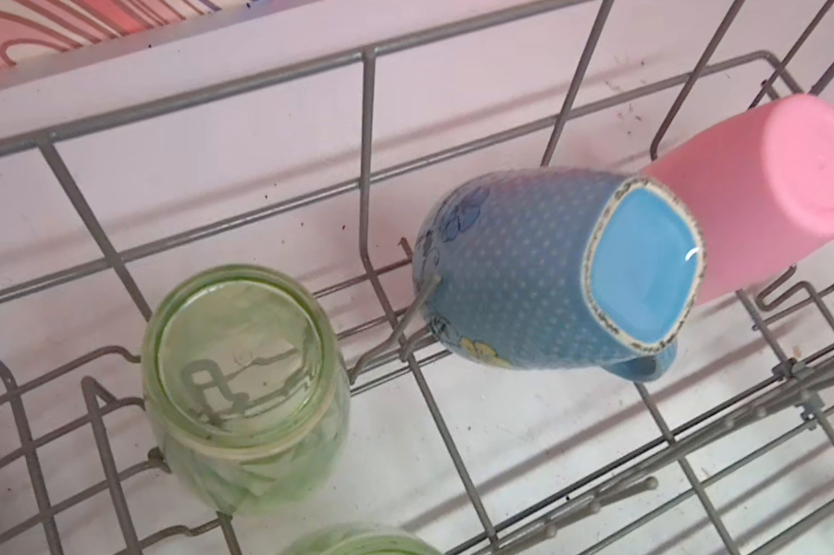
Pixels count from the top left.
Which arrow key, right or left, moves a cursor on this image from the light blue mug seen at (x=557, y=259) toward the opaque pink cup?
right
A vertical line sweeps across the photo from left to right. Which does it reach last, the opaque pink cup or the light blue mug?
the opaque pink cup
